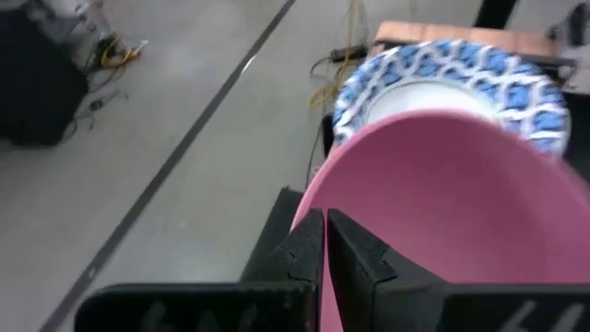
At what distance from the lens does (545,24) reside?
0.701 metres

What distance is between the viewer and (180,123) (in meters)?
1.794

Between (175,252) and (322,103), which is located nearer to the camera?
(175,252)

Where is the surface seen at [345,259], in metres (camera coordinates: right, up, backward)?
(0.012, -0.023, -0.077)

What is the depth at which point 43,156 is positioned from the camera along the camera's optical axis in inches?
71.38

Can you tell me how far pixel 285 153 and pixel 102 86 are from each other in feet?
5.107

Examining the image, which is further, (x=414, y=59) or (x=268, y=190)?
(x=268, y=190)

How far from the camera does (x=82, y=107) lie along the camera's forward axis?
2026 millimetres

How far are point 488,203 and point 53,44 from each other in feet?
8.190

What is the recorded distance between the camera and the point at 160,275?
4.217ft

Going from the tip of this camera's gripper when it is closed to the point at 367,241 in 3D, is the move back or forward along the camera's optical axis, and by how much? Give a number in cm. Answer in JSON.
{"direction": "back", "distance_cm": 3.2}

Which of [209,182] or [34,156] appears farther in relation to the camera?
[34,156]

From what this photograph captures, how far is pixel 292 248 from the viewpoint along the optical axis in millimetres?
73

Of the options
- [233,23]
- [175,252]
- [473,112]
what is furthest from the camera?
[233,23]

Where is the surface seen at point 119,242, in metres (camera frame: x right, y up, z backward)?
(-0.847, -0.347, -1.407)

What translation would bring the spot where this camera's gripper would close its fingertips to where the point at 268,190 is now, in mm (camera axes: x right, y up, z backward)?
(-149, -83, -1325)

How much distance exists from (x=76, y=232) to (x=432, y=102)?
174.6 centimetres

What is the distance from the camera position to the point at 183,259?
1.309m

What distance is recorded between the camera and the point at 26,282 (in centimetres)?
137.1

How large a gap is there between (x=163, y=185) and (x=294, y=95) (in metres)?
0.879

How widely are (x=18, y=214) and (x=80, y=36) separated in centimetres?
164.6

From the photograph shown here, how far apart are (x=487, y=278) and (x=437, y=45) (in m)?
0.235

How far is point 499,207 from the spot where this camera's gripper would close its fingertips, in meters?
0.116

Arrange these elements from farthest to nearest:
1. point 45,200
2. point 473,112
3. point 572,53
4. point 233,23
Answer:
point 233,23
point 45,200
point 572,53
point 473,112

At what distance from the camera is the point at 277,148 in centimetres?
156.0

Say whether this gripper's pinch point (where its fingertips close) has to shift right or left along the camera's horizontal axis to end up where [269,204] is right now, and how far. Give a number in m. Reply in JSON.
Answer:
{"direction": "left", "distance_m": 0.141}

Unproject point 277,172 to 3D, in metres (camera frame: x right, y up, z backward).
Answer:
(-0.097, -0.019, -1.480)
